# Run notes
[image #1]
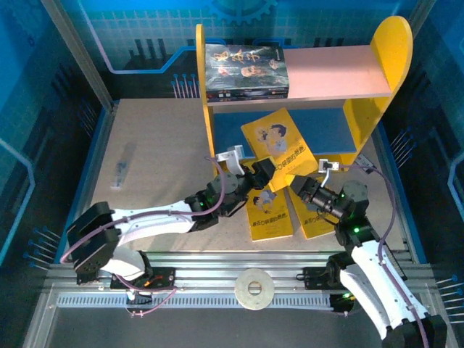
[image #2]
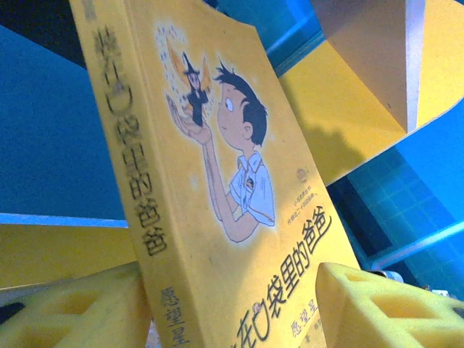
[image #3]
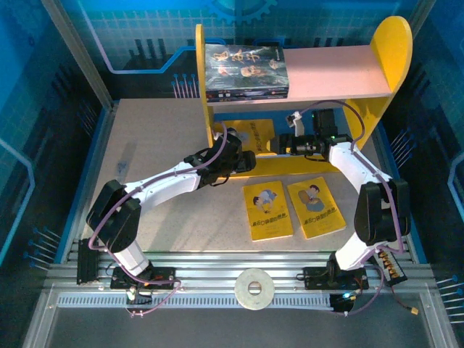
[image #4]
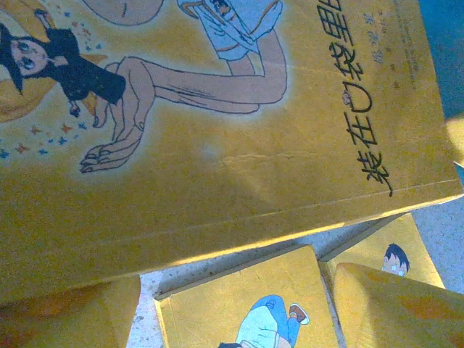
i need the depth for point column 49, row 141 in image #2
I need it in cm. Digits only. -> 23.1
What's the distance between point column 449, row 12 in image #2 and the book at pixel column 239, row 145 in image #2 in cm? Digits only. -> 39.5
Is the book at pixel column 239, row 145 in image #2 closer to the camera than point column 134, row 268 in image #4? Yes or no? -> no
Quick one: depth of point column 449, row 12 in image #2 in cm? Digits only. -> 35.6
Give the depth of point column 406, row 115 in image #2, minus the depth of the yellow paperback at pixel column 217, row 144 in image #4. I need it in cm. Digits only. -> 23.6
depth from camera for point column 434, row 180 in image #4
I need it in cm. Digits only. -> 12.3
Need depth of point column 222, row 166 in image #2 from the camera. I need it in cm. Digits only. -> 12.5
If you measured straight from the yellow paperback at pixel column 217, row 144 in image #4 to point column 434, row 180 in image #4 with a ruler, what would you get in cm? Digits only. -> 10.4
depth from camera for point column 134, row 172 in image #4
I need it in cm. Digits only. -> 6.7
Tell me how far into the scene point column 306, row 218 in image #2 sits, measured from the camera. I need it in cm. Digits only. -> 17.4
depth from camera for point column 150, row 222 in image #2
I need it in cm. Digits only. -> 8.0
